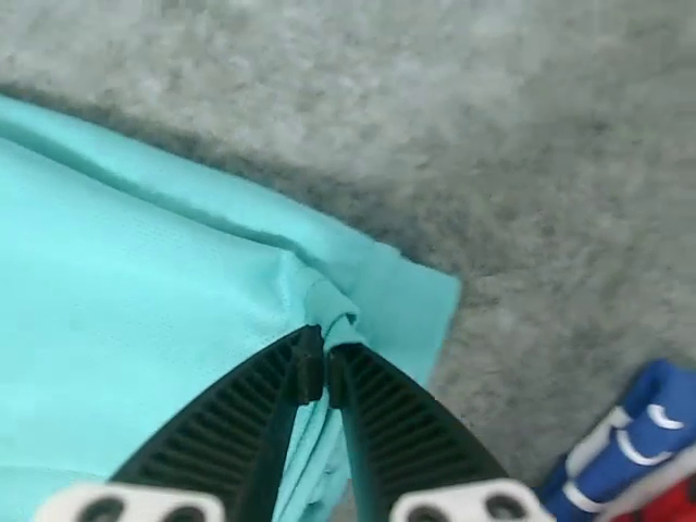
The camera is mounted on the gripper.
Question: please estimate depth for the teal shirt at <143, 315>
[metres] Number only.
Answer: 0.144

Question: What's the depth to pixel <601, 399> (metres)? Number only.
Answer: 0.176

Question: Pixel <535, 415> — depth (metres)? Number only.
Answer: 0.176

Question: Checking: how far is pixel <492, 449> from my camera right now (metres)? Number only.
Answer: 0.181

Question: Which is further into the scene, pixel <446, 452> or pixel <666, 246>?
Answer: pixel <666, 246>

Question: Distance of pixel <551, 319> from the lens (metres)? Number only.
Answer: 0.165

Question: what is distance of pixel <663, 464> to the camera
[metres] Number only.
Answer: 0.160

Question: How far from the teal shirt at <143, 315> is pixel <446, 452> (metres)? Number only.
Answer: 0.098

